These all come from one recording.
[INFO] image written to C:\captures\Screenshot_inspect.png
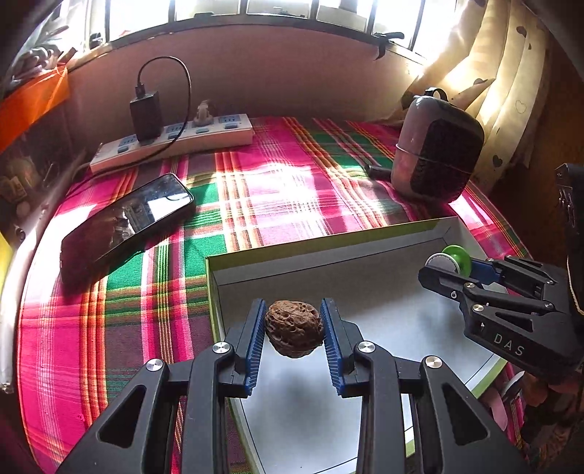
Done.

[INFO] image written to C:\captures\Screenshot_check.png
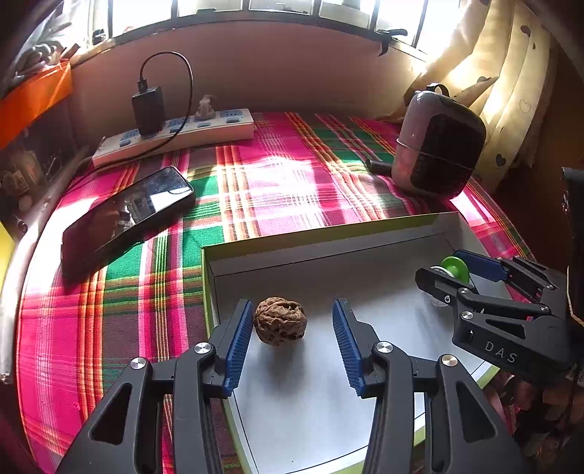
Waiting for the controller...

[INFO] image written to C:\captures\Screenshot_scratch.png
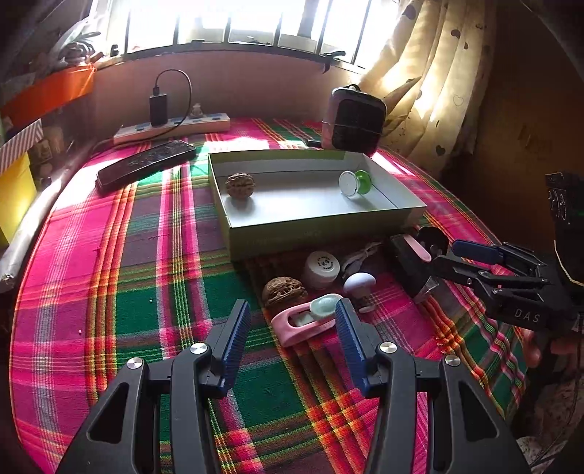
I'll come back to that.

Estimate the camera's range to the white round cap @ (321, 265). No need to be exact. 0.17 meters.
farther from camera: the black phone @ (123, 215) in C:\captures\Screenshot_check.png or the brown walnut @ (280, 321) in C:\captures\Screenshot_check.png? The black phone sits farther back.
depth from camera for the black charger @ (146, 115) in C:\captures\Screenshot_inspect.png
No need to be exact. The camera is 0.22 meters from the black charger @ (146, 115) in C:\captures\Screenshot_inspect.png.
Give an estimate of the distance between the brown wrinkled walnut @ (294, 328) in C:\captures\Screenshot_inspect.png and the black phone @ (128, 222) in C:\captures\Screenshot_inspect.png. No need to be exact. approx 0.18 meters
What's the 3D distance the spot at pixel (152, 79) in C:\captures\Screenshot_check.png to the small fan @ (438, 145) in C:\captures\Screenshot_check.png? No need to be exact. approx 0.48 meters
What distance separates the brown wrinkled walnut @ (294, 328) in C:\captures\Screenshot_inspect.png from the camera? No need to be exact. 0.10 meters or so.
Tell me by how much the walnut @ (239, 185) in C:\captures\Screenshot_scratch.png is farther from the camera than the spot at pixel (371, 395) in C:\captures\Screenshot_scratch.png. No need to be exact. The walnut @ (239, 185) in C:\captures\Screenshot_scratch.png is 0.16 meters farther back.
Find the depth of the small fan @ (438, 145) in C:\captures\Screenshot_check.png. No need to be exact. It's 0.19 meters away.
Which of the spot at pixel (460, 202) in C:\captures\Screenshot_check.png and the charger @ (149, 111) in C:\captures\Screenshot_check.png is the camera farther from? Probably the spot at pixel (460, 202) in C:\captures\Screenshot_check.png.
